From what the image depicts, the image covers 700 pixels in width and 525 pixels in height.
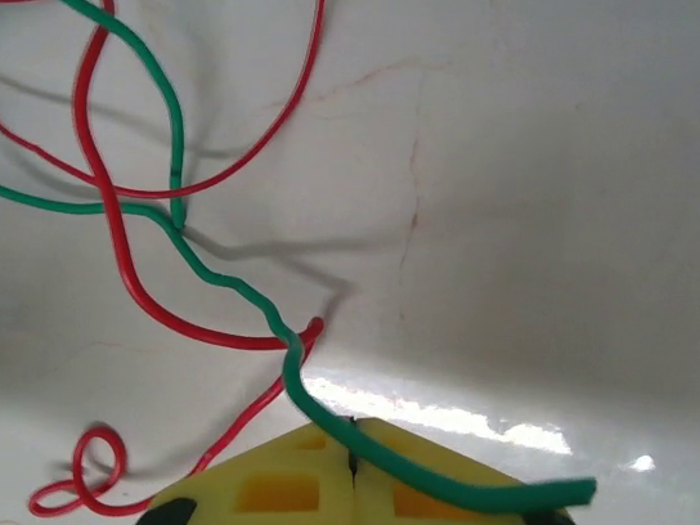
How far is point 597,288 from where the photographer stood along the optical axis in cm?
10.8

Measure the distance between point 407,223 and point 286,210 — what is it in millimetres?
30

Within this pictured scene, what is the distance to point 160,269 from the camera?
0.138 metres

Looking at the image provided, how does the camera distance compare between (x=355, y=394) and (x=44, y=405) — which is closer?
(x=355, y=394)

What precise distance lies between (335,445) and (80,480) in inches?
4.75

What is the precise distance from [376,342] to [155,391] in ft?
0.225

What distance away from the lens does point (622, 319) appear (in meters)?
0.108

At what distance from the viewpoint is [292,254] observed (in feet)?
0.414

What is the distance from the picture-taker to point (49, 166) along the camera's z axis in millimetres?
142

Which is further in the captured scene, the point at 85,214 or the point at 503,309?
the point at 85,214

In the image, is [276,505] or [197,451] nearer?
[276,505]

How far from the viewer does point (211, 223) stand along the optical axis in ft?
0.429

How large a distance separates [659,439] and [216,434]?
0.111m

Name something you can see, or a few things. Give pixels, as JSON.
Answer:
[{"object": "green cable", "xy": [233, 283]}]

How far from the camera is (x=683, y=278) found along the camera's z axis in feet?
0.339

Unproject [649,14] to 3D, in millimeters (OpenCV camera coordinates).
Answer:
(58, -48, 97)

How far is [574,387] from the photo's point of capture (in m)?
0.113

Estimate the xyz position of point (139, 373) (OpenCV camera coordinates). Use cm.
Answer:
(-6.1, 3.2, 14.6)
